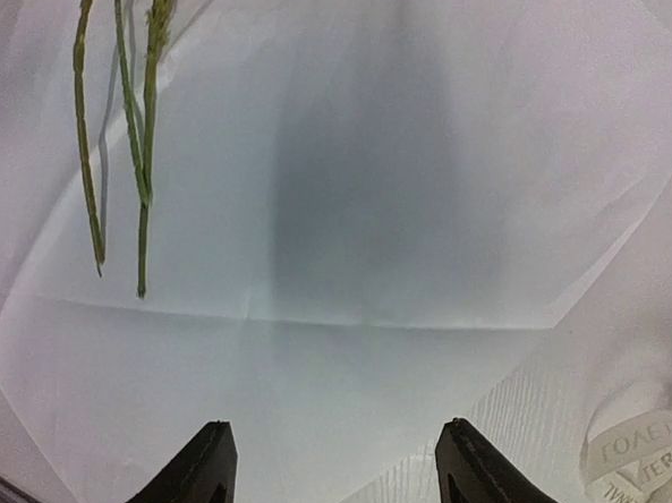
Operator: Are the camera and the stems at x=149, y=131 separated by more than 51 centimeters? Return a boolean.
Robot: false
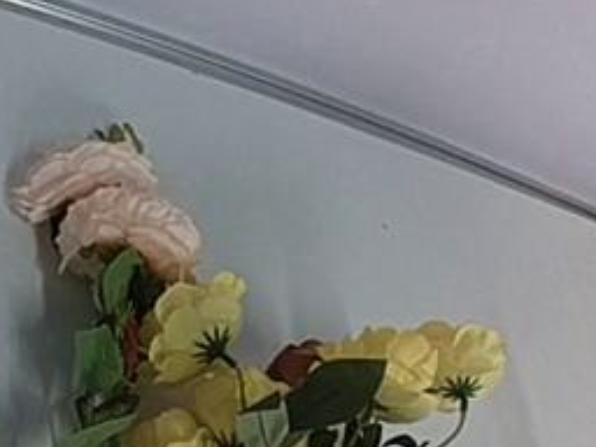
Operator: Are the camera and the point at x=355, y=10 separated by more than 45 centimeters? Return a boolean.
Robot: true
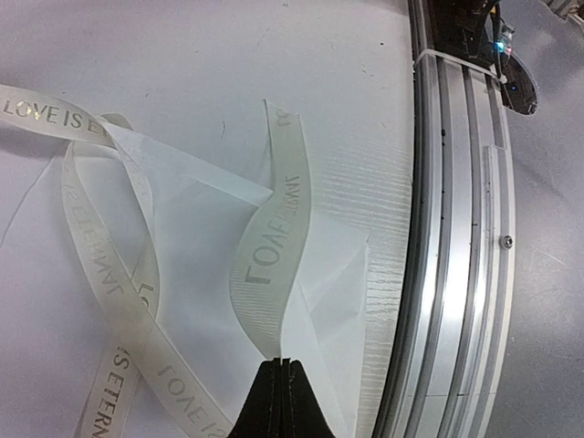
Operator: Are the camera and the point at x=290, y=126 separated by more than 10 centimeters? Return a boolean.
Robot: true
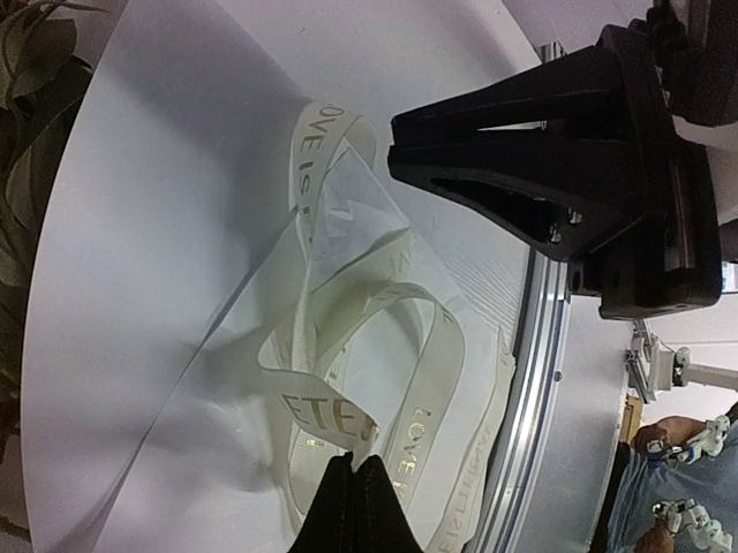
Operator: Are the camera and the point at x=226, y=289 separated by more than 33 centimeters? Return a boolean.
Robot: false
